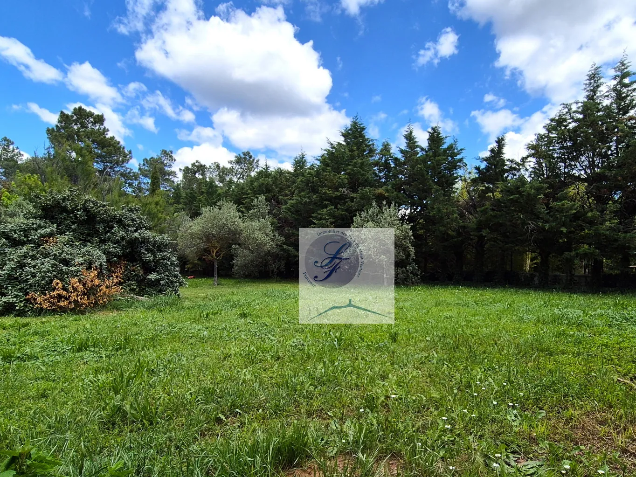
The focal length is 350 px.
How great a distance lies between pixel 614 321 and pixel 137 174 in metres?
42.5

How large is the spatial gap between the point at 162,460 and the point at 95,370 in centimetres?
247

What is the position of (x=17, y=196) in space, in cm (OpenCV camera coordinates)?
(-1599, -202, 2067)

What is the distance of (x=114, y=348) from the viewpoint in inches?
195

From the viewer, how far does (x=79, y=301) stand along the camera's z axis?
28.5ft

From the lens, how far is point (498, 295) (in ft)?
40.5

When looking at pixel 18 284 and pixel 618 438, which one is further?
pixel 18 284

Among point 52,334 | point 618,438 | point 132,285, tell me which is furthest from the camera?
point 132,285

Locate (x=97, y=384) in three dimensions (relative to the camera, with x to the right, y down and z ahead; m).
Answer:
(-2.10, 1.44, 3.42)

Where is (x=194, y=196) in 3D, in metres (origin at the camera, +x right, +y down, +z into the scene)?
(-11.07, -3.54, 33.87)

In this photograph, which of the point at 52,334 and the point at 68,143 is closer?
the point at 52,334

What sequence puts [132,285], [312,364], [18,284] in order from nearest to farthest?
[312,364] → [18,284] → [132,285]

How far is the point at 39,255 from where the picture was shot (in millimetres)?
9400

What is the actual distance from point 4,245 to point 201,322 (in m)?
6.56

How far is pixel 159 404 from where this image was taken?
2.95 m

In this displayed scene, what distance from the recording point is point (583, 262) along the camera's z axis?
1587cm

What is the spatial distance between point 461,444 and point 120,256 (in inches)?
467

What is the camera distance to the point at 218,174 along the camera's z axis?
44142 mm

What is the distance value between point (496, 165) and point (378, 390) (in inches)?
749

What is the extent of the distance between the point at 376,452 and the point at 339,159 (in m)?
22.1

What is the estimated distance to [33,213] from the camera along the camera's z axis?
36.3ft

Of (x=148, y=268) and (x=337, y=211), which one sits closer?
(x=148, y=268)

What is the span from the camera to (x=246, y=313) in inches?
315
